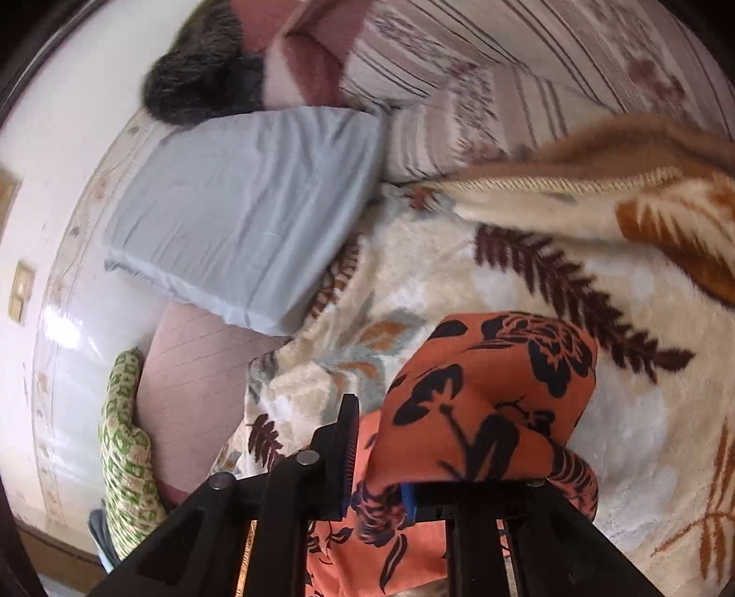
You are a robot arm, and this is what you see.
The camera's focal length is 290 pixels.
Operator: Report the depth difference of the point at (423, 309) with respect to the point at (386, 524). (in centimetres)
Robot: about 18.0 centimeters
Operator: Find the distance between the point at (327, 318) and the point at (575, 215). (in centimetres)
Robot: about 27.5 centimeters
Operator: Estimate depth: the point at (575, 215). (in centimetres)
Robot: about 17.6 centimeters
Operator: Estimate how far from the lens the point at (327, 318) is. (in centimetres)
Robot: about 33.1 centimeters
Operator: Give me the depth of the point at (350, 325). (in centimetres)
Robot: about 29.5 centimeters
